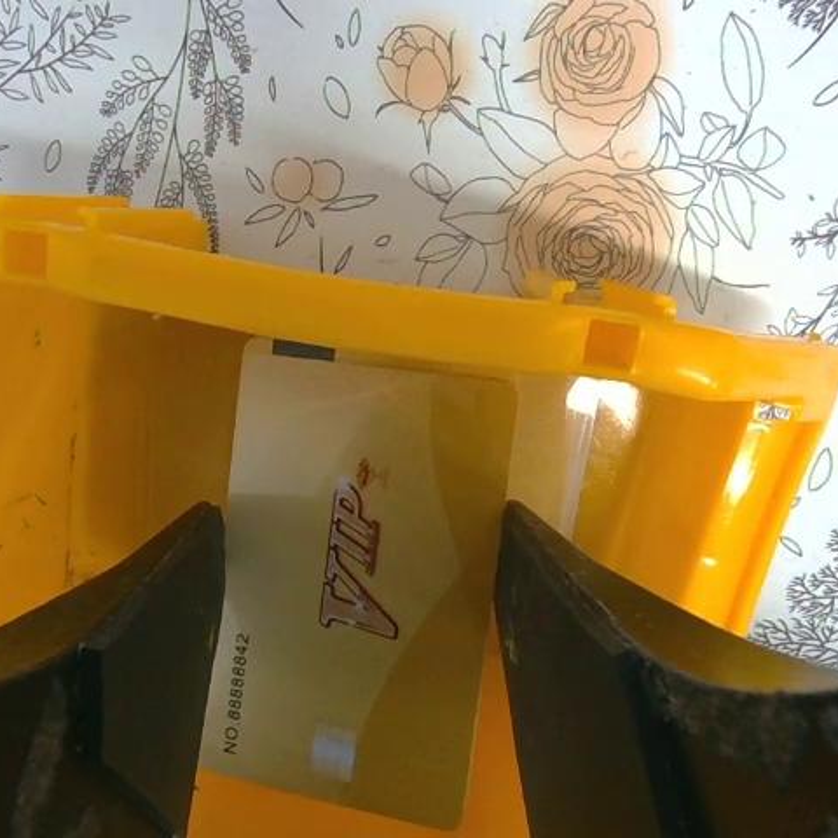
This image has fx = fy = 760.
**Exercise: find the lateral displacement from the fingertips to the tan-gold card at (369, 444). [mm]**
Right by 2mm.

